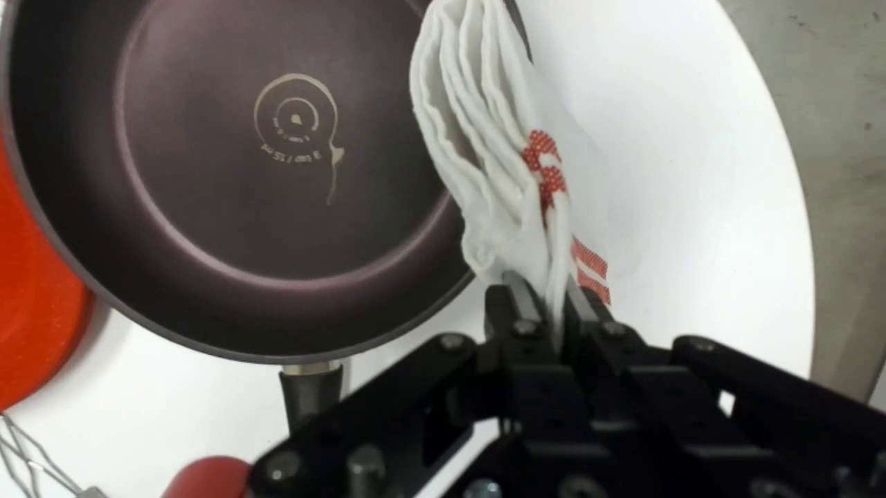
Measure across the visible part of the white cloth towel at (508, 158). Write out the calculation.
True size ≈ 5.1 cm
Endpoints: (443, 181), (584, 132)
Size in pixels = √((584 − 443)² + (181 − 132)²) = 149 px
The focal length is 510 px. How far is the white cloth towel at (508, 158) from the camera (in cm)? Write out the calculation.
Distance = focal length × true size / size in pixels = 510 × 5.1 / 149 = 17.5 cm
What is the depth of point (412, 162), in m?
0.37
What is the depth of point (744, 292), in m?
0.41
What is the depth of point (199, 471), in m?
0.40
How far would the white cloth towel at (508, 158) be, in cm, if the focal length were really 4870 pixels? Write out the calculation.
Distance = focal length × true size / size in pixels = 4870 × 5.1 / 149 = 166.7 cm
